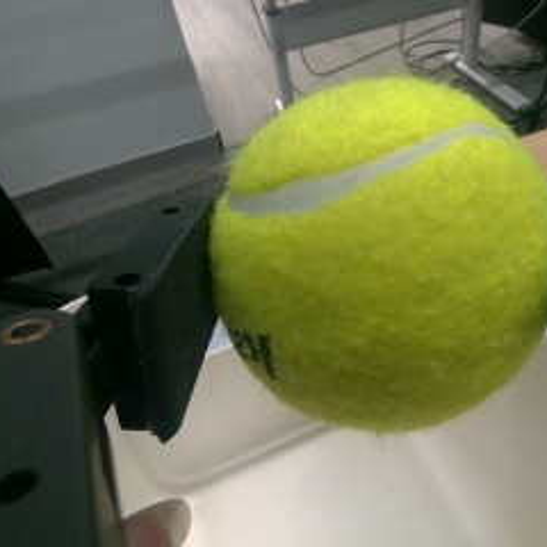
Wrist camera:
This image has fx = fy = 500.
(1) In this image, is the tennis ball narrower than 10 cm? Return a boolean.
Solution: True
